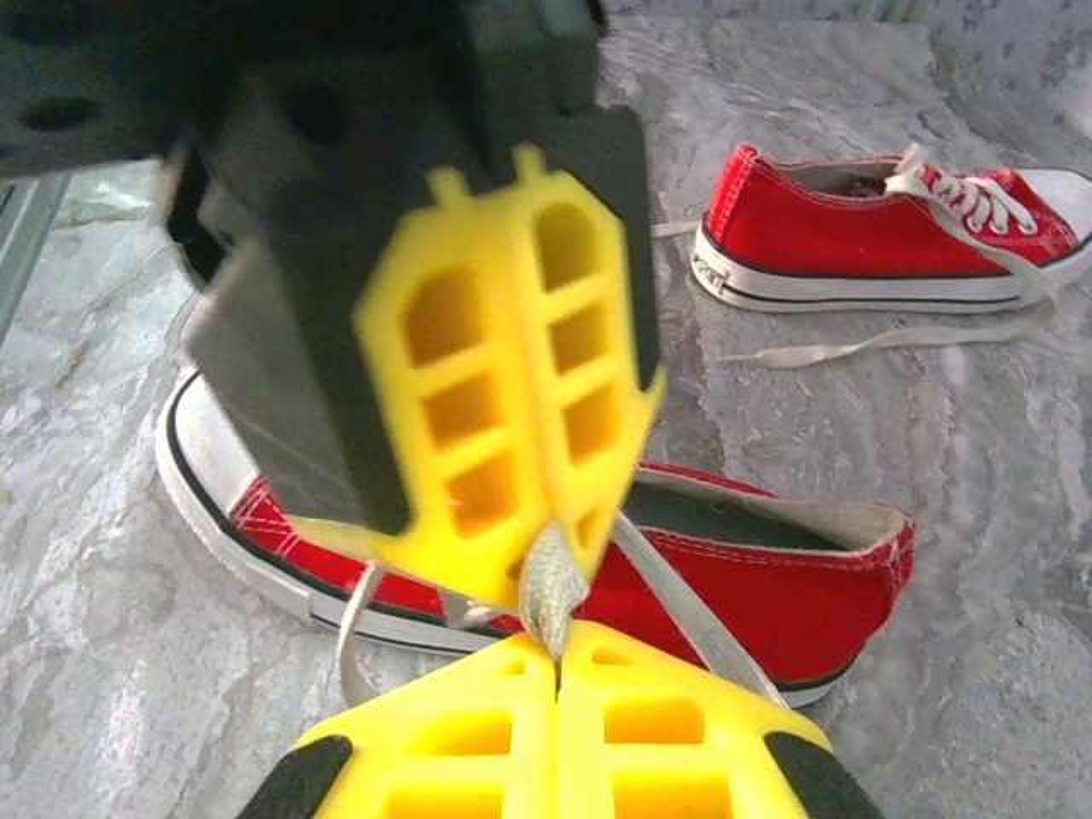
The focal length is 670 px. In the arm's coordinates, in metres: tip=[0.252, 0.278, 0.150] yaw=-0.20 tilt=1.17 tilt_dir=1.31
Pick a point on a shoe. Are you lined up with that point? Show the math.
Shoe: at (802, 579)
Where the gripper would land, going straight down: below the image
Offset right in the image ≈ 0.083 m
Offset up in the image ≈ 0.055 m
Image right, in the arm's axes = (cos(yaw), sin(yaw)) = (cos(-0.20), sin(-0.20)) = (0.980, -0.199)
Image up, in the arm's axes = (-sin(yaw), cos(yaw)) = (0.199, 0.980)
Move = offset right × image right + offset up × image up = 0.083 × (0.980, -0.199) + 0.055 × (0.199, 0.980) = (0.092, 0.037) m
New position = tip + move = (0.252, 0.278) + (0.092, 0.037) = (0.344, 0.315) m
Length of the move = √(0.092² + 0.037²) = 0.099 m
Lined up (within 0.02 m)? 0.099 ≥ 0.02, so no
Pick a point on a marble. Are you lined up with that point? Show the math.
Marble: at (157, 686)
Where the gripper would land, going straight down: below the image
Offset right in the image ≈ -0.109 m
Offset up in the image ≈ 0.038 m
Image right, in the arm's axes = (cos(yaw), sin(yaw)) = (cos(-0.20), sin(-0.20)) = (0.980, -0.199)
Image up, in the arm's axes = (-sin(yaw), cos(yaw)) = (0.199, 0.980)
Move = offset right × image right + offset up × image up = -0.109 × (0.980, -0.199) + 0.038 × (0.199, 0.980) = (-0.099, 0.059) m
New position = tip + move = (0.252, 0.278) + (-0.099, 0.059) = (0.153, 0.337) m
Length of the move = √((-0.099)² + 0.059²) = 0.115 m
Lined up (within 0.02 m)? 0.115 ≥ 0.02, so no
